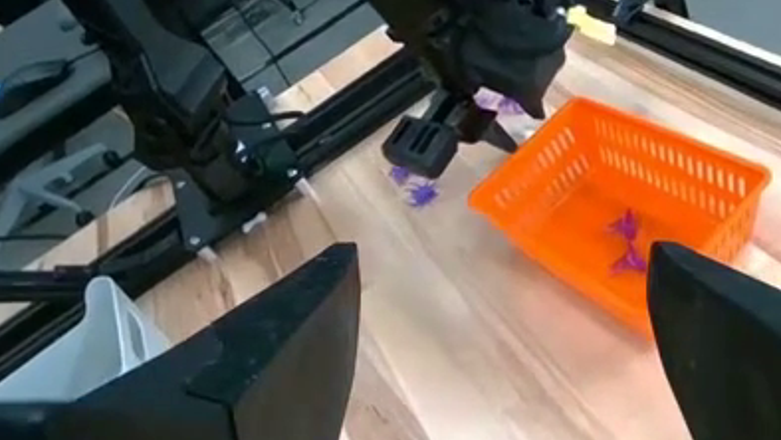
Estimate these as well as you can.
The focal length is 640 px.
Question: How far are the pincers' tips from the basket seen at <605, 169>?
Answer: I'd put it at 366 millimetres.

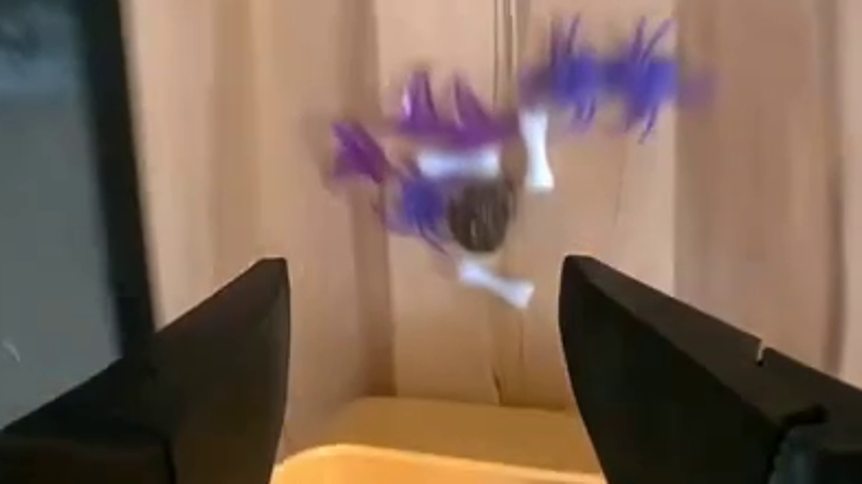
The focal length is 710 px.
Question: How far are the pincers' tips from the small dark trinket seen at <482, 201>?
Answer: I'd put it at 116 millimetres.

